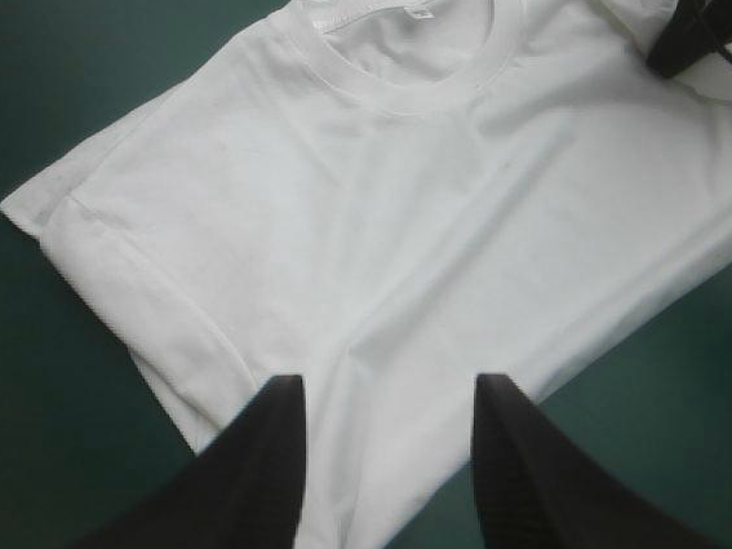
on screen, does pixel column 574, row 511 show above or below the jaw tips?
In the photo, pixel column 574, row 511 is below the jaw tips.
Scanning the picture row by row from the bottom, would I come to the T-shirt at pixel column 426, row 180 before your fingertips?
No.
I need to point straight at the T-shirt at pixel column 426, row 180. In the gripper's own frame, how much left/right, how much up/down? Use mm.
Go 26 millimeters to the right and 32 millimeters down.
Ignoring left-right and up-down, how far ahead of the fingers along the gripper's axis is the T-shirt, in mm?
303 millimeters forward.
